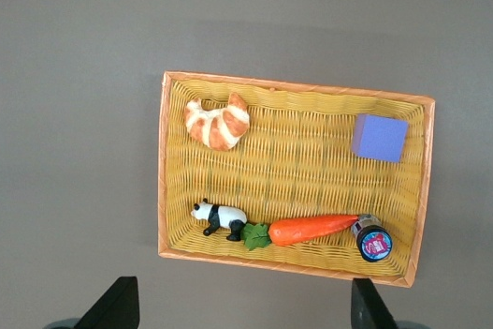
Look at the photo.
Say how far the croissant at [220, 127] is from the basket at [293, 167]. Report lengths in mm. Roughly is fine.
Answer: approximately 136mm
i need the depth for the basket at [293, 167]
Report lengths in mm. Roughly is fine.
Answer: approximately 593mm
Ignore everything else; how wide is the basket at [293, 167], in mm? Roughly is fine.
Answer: approximately 278mm
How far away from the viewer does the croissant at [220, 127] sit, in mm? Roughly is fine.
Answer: approximately 546mm
